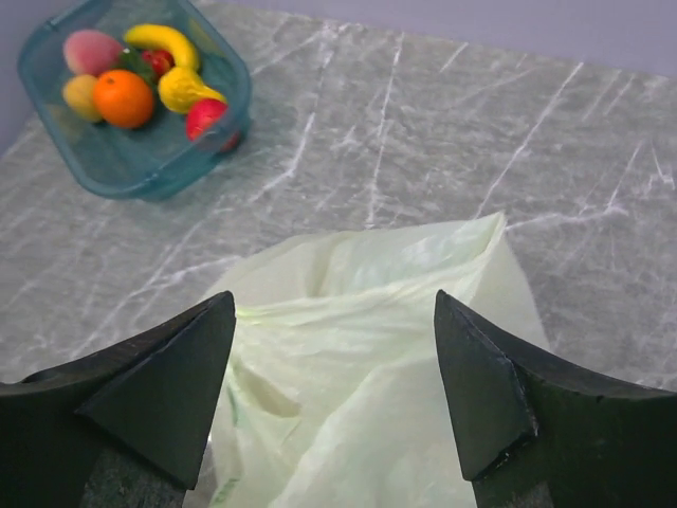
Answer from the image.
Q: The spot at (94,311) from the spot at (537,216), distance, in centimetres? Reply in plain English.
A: It comes to 55.5 cm.
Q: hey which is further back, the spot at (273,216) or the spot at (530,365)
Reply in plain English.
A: The spot at (273,216) is further.
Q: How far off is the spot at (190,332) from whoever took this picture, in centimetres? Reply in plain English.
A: About 10.9 cm from the camera.
